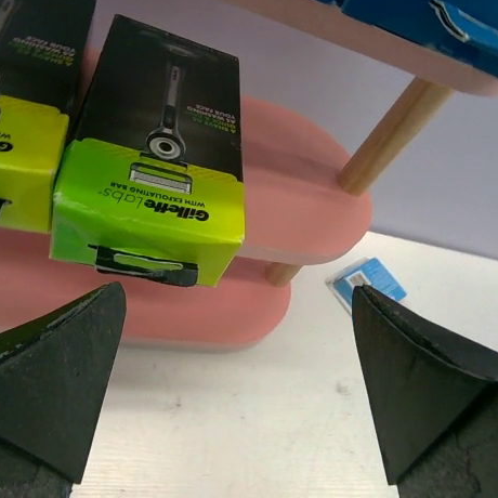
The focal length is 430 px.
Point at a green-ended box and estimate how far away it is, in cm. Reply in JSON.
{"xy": [149, 189], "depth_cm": 22.9}
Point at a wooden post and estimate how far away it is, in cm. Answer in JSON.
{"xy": [421, 100], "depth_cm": 31.4}
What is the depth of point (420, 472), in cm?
9.0
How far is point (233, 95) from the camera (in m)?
0.305
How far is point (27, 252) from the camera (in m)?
0.411
